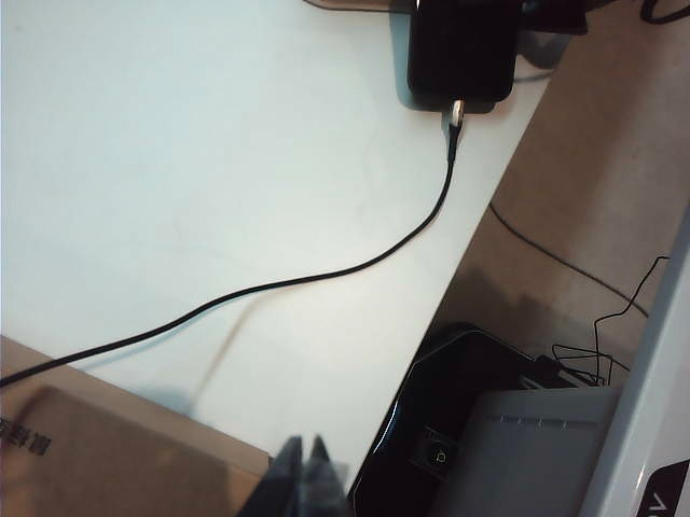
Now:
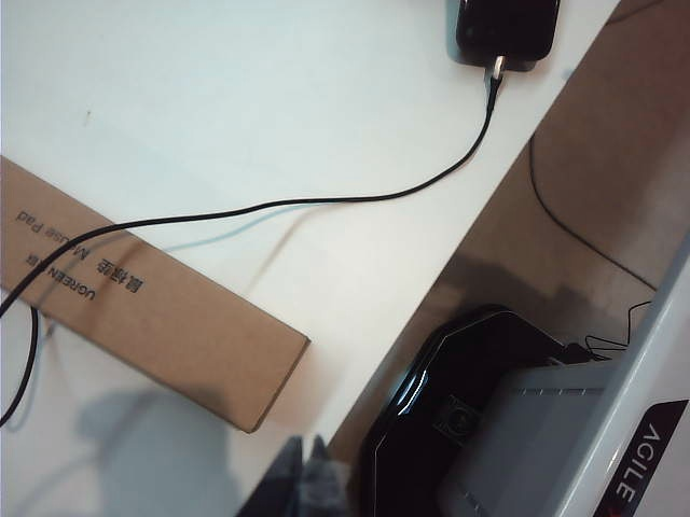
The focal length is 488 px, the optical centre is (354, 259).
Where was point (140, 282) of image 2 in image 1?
[48, 440]
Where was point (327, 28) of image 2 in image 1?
[259, 79]
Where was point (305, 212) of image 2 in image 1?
[253, 300]
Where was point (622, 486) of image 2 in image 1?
out of view
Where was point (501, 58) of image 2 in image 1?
[459, 103]
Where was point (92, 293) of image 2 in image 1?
out of view
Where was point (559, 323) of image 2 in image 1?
[524, 334]
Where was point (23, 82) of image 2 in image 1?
out of view
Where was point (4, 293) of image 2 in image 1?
out of view
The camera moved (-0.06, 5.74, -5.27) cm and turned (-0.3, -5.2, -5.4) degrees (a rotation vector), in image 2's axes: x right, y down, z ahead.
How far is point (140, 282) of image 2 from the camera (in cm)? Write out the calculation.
In image 1: (48, 440)
Lens distortion: small
With the camera's turn undone = (48, 440) rotated by (0.3, 5.2, 5.4) degrees = (93, 402)
Shift in y = 402 - 282 = 120 px
Pixels from centre = 402 - 259 = 143 px
Depth = (focal length * move down - pixels from centre * move ahead) / shift = (488 * 5.74 - 143 * (-5.27)) / 120 = (2801.12 - (-753.61)) / 120 = 3554.73 / 120 = 29.6 cm
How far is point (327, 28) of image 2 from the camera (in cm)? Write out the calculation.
In image 1: (259, 79)
Lens distortion: small
With the camera's turn undone = (259, 79) rotated by (0.3, 5.2, 5.4) degrees = (321, 72)
Shift in y = 72 - 28 = 44 px
Pixels from centre = 72 - 259 = -187 px
Depth = (focal length * move down - pixels from centre * move ahead) / shift = (488 * 5.74 - (-187) * (-5.27)) / 44 = (2801.12 - 985.49) / 44 = 1815.63 / 44 = 41.3 cm
